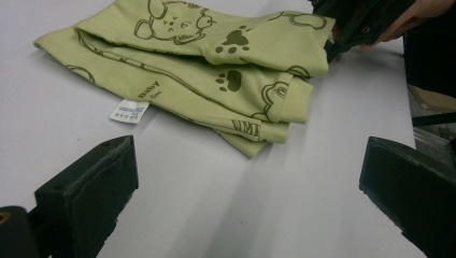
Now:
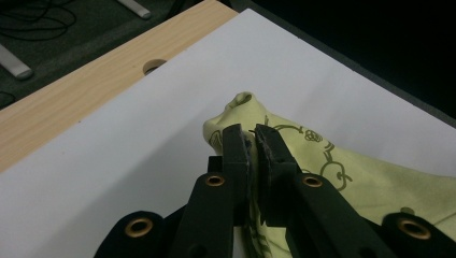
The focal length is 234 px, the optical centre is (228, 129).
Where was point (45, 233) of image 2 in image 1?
out of view
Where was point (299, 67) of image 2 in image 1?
out of view
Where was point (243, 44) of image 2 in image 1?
out of view
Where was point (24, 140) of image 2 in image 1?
out of view
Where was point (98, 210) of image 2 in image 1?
out of view
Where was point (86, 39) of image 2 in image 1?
out of view
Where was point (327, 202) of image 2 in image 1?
on the gripper
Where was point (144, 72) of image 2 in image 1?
out of view
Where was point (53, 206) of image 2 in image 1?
out of view
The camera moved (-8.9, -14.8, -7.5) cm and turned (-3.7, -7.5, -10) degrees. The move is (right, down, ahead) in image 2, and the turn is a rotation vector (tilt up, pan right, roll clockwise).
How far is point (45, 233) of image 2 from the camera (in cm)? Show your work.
Same point in image 1: out of view, so can't triangulate
Depth ≈ 22.9 cm
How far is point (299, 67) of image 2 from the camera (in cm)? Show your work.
Same point in image 1: out of view, so can't triangulate
Depth ≈ 42.3 cm
